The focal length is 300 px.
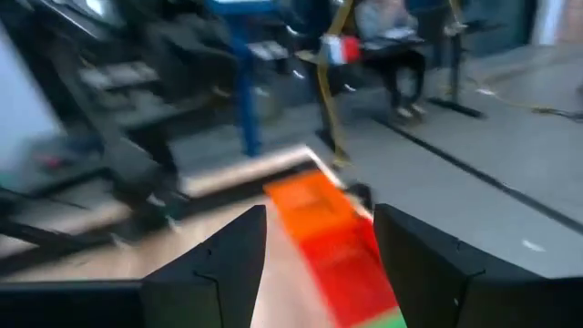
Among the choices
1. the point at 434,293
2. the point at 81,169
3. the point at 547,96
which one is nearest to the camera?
the point at 434,293

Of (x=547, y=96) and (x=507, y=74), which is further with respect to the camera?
(x=507, y=74)

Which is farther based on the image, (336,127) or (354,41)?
(336,127)

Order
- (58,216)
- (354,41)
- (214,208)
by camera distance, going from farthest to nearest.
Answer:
(354,41)
(58,216)
(214,208)

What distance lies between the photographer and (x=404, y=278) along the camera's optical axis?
0.274 ft

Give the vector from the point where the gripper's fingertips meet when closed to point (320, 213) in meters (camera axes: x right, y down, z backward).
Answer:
(0.028, 0.063, -0.381)

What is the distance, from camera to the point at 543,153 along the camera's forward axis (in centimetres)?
207.5

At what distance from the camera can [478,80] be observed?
3631 millimetres

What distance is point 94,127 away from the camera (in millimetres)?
516

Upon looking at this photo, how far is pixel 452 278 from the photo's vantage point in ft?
0.205

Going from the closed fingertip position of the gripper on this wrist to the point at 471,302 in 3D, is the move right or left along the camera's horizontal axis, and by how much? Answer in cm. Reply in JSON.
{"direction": "right", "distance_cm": 2.4}

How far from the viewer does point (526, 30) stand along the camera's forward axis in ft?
13.590

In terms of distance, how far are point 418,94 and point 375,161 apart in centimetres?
128.7

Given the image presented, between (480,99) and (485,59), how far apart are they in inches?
70.01

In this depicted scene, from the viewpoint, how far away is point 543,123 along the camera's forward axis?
96.38 inches

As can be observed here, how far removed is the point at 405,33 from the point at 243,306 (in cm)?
277.1

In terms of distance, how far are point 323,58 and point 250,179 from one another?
174.0 centimetres

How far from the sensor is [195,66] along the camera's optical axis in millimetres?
228

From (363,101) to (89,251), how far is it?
11.056 feet

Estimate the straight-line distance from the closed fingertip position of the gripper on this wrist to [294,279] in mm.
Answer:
364

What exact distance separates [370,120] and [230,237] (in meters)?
3.252

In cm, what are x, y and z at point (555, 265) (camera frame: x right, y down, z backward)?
(114.6, 44.8, -129.7)

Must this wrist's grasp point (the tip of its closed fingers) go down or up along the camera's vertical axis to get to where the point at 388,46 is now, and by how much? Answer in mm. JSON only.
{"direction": "up", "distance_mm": 917}

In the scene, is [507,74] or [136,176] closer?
[136,176]

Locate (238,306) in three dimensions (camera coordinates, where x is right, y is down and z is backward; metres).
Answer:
(-0.014, 0.034, -0.071)

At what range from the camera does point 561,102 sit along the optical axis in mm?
2675

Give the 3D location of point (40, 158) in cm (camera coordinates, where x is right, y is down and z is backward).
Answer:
(-80.6, -1.8, -91.5)
